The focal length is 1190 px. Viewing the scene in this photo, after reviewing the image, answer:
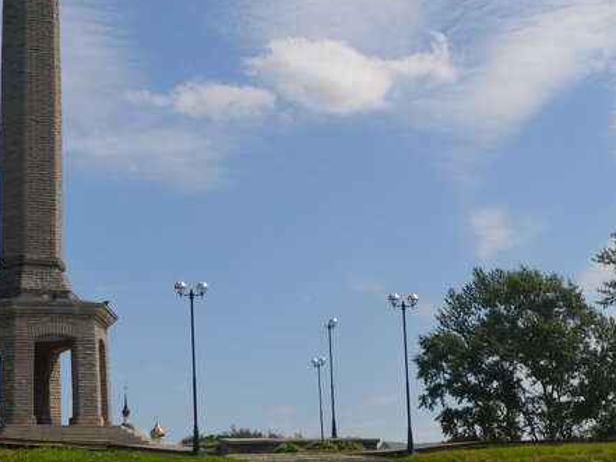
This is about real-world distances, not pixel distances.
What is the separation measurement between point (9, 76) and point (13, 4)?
3030 mm

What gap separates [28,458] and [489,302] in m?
49.3

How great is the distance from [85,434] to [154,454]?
824 cm

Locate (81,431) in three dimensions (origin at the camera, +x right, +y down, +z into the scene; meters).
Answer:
(-8.14, 7.22, 42.24)

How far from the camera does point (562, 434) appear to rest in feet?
233

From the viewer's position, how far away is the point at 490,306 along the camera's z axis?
72403 millimetres

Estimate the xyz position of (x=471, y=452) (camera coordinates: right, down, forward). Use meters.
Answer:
(5.64, 7.78, 43.00)

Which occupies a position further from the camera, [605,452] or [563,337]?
[563,337]

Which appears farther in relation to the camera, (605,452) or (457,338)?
(457,338)

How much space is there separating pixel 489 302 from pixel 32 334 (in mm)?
35766

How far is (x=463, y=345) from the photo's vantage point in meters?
70.8

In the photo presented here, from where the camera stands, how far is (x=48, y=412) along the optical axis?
47.1 m

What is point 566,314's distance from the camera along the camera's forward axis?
71966mm

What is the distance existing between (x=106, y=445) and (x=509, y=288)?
3956 centimetres

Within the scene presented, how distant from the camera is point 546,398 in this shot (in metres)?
71.4

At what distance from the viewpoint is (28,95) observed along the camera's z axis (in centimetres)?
4575

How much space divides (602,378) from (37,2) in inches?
1588

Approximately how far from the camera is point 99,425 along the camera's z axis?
144ft

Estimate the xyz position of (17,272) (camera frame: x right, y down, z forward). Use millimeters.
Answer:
(-11141, 1623, 44638)

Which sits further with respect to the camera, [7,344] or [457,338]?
[457,338]

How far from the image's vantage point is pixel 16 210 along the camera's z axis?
45.3 metres
